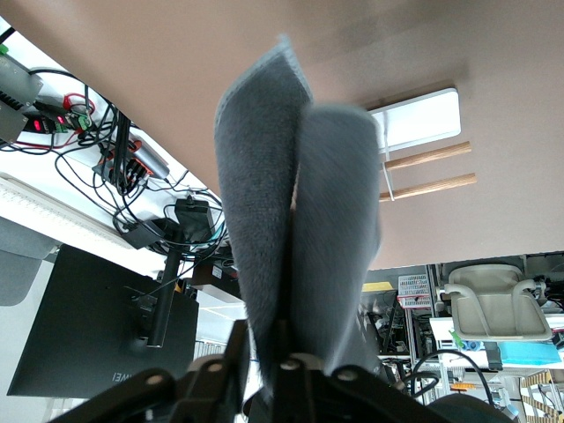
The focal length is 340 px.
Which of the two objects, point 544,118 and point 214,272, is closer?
point 544,118

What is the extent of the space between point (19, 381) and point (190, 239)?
1.557ft

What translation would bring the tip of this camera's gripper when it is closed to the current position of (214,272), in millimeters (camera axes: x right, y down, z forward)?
(-215, 134, 941)

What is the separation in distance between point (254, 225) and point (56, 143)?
69.8cm

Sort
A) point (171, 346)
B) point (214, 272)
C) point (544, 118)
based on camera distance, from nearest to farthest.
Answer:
point (544, 118) < point (171, 346) < point (214, 272)

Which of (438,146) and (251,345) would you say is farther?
(438,146)

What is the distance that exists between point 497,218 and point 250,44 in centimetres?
69.6

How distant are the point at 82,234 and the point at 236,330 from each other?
39.03 inches

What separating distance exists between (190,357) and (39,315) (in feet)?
1.672

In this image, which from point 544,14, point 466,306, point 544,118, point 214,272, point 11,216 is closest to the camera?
point 544,14

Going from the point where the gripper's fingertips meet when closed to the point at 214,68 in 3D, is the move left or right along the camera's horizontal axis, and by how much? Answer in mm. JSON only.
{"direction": "left", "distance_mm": 90}

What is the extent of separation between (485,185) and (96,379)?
95.3 cm

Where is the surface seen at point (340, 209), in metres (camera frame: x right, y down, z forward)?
(0.024, -0.002, 0.147)

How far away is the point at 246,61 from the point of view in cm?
47.8

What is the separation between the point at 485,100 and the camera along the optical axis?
19.99 inches

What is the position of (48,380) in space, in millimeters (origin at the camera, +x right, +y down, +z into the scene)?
(-478, 339, 683)

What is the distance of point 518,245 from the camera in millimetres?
919

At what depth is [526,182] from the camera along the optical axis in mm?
674

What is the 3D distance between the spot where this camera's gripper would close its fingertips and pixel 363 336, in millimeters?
55

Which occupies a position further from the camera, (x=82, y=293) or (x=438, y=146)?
(x=82, y=293)

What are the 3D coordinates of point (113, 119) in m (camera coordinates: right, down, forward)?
(-0.301, -0.165, 0.597)

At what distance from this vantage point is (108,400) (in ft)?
0.325

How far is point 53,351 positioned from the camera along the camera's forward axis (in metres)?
0.701

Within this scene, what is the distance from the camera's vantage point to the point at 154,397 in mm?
103

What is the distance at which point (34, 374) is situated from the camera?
663 millimetres

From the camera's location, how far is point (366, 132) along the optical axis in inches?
5.88

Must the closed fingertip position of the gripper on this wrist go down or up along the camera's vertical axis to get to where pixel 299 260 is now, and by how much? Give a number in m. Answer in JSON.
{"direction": "up", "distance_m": 0.039}
